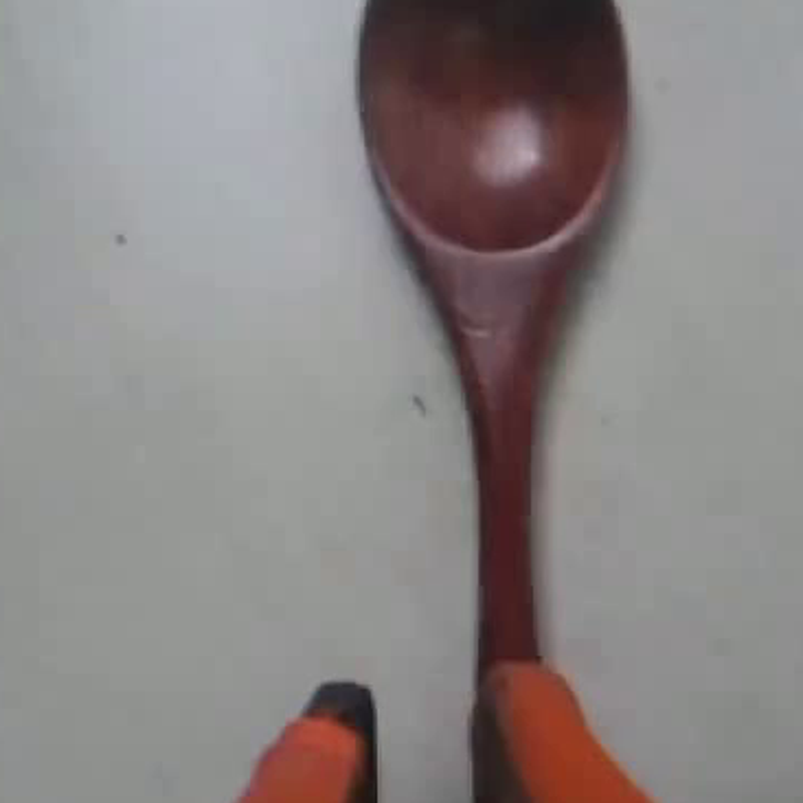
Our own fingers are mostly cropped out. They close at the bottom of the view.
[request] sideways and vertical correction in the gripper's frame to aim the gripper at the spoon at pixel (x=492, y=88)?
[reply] right by 0.009 meters; up by 0.071 meters
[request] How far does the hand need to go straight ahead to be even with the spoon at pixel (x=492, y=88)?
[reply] 0.068 meters
